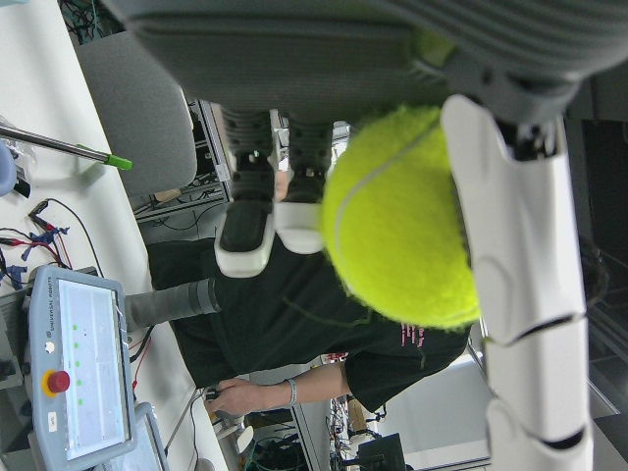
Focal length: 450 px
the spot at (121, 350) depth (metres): 0.822
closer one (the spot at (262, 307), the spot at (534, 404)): spot at (534, 404)
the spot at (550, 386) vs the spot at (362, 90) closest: spot at (362, 90)
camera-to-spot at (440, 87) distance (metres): 0.113
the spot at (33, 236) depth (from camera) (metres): 0.799
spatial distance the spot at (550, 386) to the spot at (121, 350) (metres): 0.818
